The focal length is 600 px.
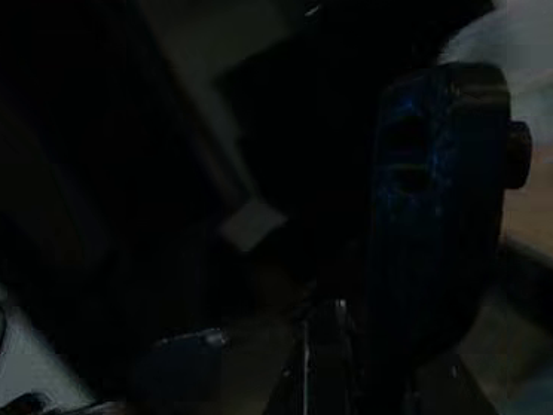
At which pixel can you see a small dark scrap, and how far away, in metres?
[437, 198], 0.062 metres

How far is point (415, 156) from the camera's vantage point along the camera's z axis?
0.215 ft

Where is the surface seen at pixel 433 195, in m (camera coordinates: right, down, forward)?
(0.016, -0.001, 0.062)

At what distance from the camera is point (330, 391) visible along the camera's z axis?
76 mm

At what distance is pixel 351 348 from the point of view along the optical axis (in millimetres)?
84

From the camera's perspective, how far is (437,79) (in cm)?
6.4

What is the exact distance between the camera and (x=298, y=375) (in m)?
0.08

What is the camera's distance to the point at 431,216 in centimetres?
6.3

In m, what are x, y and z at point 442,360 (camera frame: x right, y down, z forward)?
(0.021, 0.020, 0.076)

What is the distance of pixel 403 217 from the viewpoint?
2.56 inches

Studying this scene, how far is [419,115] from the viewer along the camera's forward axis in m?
0.07

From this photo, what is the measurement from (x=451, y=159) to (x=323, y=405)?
0.03m
